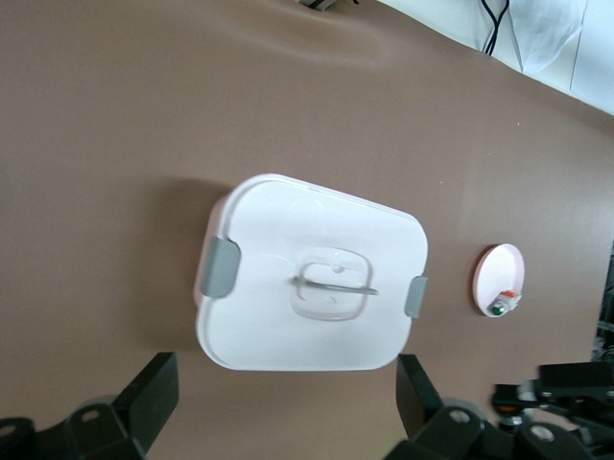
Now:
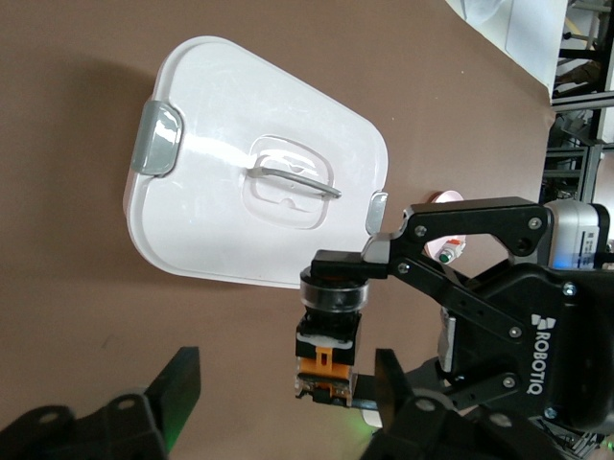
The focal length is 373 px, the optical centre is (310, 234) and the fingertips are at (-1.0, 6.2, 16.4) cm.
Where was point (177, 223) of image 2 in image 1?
[234, 330]
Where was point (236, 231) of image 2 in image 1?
[284, 330]
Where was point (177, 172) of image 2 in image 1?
[235, 290]
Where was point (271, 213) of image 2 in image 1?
[315, 310]
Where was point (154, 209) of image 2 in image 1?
[217, 321]
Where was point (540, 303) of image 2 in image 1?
out of view
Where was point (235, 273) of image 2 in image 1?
[282, 364]
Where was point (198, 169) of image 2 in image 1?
[252, 285]
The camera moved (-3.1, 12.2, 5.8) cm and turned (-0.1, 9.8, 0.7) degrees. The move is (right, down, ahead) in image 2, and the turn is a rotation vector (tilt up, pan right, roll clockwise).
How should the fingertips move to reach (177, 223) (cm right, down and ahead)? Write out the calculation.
Same point in image 1: (234, 330)
Lens distortion: small
Corrected for the turn = (234, 330) rotated by (0.1, -9.8, -0.7) degrees = (166, 336)
Shift in y = 336 - 223 = 113 px
Pixels from centre = 336 - 234 = 102 px
Depth = (focal length * move down - pixels from centre * move ahead) / shift = (373 * 12.2 - 102 * 5.8) / 113 = (4550.6 - 591.6) / 113 = 3959 / 113 = 35.0 cm
Right of the camera = (x - centre x) * depth / focal length = (177 - 310) * 35.0 / 373 = -12.5 cm
Down from the camera = (y - centre y) * depth / focal length = (223 - 234) * 35.0 / 373 = -1.0 cm
Offset = (right, down, depth) - fingertips = (-12.5, -1.0, 35.0) - (-1.0, 6.2, 16.4) = (-11.5, -7.2, 18.6) cm
Between the fingers? no
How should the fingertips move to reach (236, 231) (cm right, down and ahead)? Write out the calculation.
Same point in image 1: (284, 330)
Lens distortion: small
Corrected for the turn = (284, 330) rotated by (0.1, -9.8, -0.7) degrees = (220, 333)
Shift in y = 333 - 231 = 102 px
Pixels from centre = 333 - 234 = 99 px
Depth = (focal length * move down - pixels from centre * move ahead) / shift = (373 * 12.2 - 99 * 5.8) / 102 = (4550.6 - 574.2) / 102 = 3976.4 / 102 = 39.0 cm
Right of the camera = (x - centre x) * depth / focal length = (236 - 310) * 39.0 / 373 = -7.7 cm
Down from the camera = (y - centre y) * depth / focal length = (231 - 234) * 39.0 / 373 = -0.3 cm
Offset = (right, down, depth) - fingertips = (-7.7, -0.3, 39.0) - (-1.0, 6.2, 16.4) = (-6.7, -6.5, 22.6) cm
Between the fingers? no
